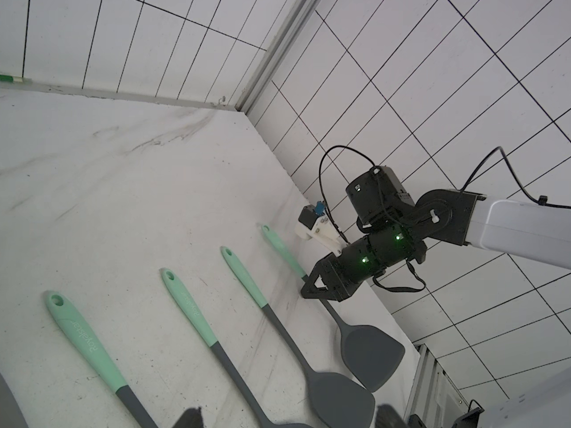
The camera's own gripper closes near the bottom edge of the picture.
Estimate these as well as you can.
How much approach distance remains between the fingertips and the handle seen at (68, 317)?
a: 66.2 centimeters
b: 32.7 centimeters
c: 16.1 centimeters
Answer: c
On which side, left or right, of the fingers is the handle seen at (68, 317)?
a: right
b: left
Answer: b
